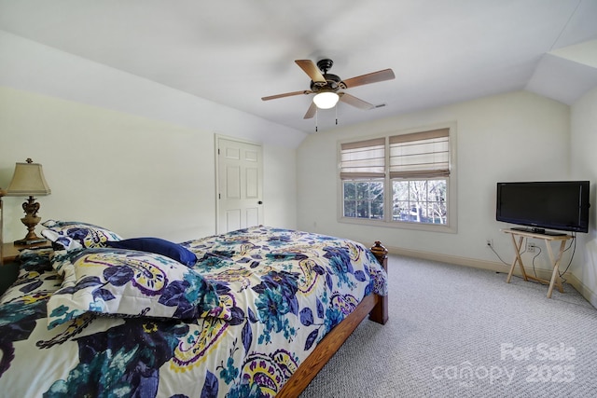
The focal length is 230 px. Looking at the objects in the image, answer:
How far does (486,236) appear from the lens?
3.36 metres

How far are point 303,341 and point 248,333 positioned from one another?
15.4 inches

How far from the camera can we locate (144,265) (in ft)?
2.97

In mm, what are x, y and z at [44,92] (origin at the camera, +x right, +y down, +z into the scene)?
(-2532, -1059, 2330)

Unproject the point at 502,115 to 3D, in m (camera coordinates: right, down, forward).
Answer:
(2.79, -1.15, 3.20)

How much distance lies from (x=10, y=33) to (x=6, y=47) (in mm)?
142

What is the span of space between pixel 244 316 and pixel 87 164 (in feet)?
9.08

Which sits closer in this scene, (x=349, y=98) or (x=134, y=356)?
(x=134, y=356)

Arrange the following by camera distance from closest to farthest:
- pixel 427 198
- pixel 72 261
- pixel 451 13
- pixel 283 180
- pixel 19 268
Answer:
pixel 72 261, pixel 19 268, pixel 451 13, pixel 427 198, pixel 283 180

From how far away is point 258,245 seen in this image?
2074 mm

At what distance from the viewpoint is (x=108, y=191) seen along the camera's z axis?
2.75 meters

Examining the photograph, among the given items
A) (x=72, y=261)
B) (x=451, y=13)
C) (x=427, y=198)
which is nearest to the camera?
(x=72, y=261)

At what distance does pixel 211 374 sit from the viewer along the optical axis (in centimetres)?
86

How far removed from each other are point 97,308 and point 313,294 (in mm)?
1007

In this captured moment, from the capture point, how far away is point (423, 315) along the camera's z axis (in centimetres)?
221

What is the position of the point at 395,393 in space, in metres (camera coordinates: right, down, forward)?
(0.58, 1.17, 1.40)

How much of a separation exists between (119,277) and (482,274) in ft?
13.0

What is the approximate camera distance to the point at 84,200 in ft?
8.45

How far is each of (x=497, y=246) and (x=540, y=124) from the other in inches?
65.5

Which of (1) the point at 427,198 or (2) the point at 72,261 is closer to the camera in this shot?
(2) the point at 72,261

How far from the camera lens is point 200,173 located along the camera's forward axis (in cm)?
365

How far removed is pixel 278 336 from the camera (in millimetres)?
1127

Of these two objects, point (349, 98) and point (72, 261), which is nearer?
point (72, 261)
